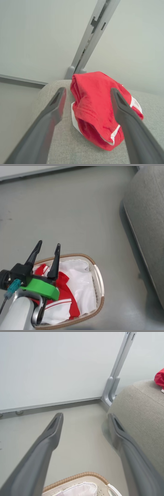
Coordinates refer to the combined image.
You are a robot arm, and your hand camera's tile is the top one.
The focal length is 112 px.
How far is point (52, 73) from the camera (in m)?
0.613
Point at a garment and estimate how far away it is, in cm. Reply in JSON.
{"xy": [95, 105], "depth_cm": 17.9}
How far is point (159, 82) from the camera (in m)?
0.828
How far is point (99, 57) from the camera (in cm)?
59.7
